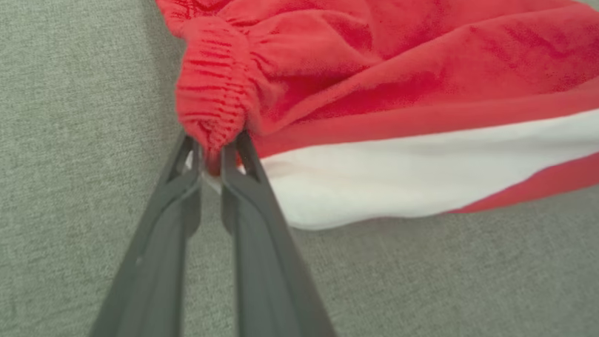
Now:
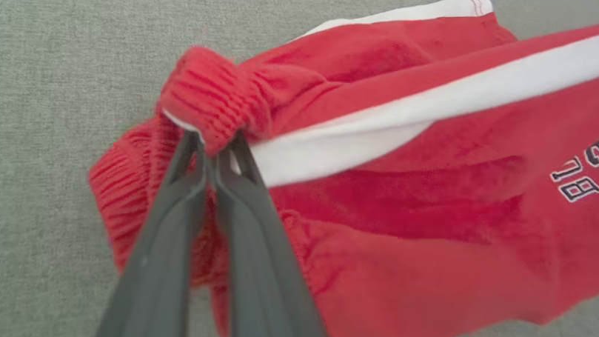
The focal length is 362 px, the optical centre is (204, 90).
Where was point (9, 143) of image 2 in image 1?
out of view
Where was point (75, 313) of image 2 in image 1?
[112, 25]
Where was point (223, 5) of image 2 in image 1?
out of view
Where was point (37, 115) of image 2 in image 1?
out of view
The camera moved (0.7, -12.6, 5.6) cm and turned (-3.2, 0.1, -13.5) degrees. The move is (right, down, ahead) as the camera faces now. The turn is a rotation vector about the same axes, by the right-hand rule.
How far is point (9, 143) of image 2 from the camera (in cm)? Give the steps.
Same point in image 1: out of view, so can't triangulate
Depth by eye: about 13.9 cm
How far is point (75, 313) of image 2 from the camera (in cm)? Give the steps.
Same point in image 1: (112, 25)
Lens distortion: small
Corrected for the turn = (112, 25) rotated by (3.2, -0.1, 13.5) degrees = (130, -16)
Shift in y = -16 - 313 = -329 px
Pixels from centre = -16 - 90 = -106 px
Depth = (focal length * move down - pixels from centre * move ahead) / shift = (362 * (-12.6) - (-106) * 5.6) / (-329) = (-4561.2 - (-593.6)) / (-329) = -3967.6 / (-329) = 12.1 cm
